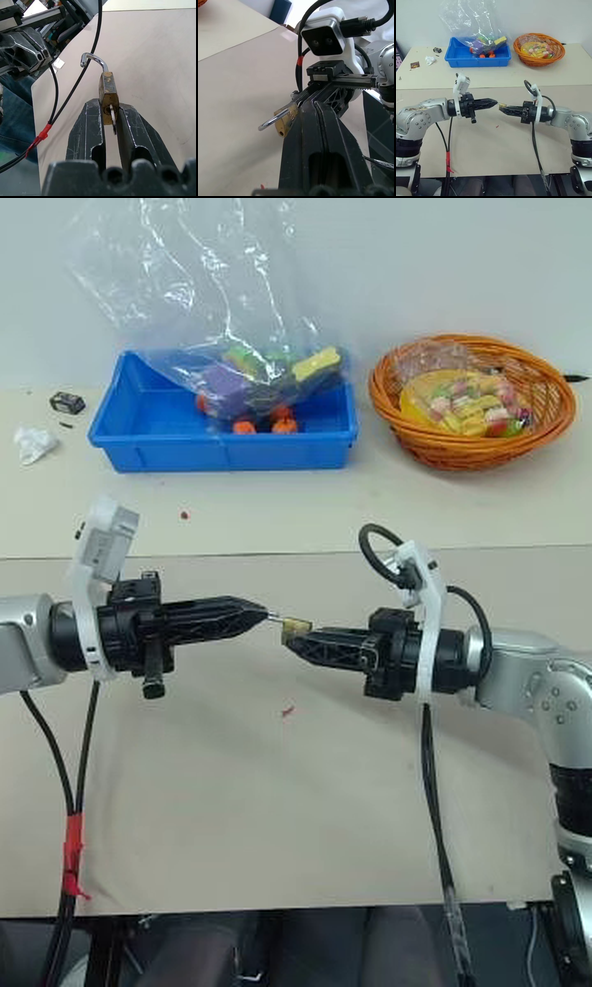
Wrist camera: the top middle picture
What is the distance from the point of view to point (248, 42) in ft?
1.501

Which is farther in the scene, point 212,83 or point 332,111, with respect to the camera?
point 212,83

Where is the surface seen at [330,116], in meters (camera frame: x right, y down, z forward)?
(0.016, 0.009, 0.075)

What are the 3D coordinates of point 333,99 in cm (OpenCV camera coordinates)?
(3.8, 0.1, 16.4)

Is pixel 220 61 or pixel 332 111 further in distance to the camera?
pixel 220 61

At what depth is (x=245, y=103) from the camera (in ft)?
0.961

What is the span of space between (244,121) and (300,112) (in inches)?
8.08

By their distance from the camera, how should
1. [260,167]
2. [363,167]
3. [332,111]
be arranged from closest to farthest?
[363,167], [332,111], [260,167]

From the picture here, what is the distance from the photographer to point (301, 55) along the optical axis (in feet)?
0.672

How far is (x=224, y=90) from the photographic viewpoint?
0.966 feet

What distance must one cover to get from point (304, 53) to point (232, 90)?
16.4 cm

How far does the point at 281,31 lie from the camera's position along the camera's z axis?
0.623 metres

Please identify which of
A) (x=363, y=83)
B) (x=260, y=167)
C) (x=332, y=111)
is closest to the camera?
(x=332, y=111)

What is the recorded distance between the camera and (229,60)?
1.198ft

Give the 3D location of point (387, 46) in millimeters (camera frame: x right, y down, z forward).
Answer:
(138, -77, 237)

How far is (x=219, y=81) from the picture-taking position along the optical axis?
30.5cm

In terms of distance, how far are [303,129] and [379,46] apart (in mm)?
239

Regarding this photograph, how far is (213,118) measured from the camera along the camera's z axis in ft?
0.808

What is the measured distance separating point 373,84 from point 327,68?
48mm

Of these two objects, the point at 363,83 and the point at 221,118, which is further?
the point at 221,118

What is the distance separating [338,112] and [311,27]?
0.096m

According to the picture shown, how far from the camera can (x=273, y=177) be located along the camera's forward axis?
22.3 cm

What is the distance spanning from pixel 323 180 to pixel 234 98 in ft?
0.851
